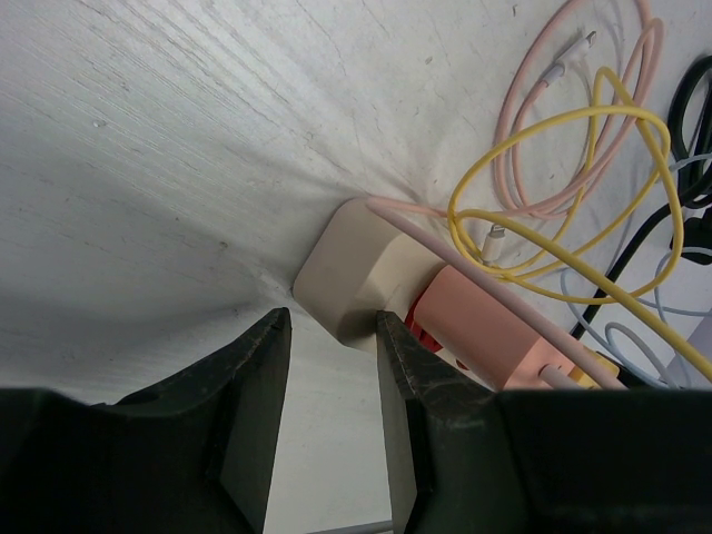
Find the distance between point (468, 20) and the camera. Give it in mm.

Looks like 151 mm.

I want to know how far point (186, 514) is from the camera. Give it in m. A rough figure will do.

0.07 m or so.

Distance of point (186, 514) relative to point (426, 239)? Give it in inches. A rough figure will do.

Best guess: 4 in.

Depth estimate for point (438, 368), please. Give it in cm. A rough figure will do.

That's 9 cm.

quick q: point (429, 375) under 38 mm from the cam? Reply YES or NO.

NO

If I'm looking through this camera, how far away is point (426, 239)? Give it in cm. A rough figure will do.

14 cm from the camera.

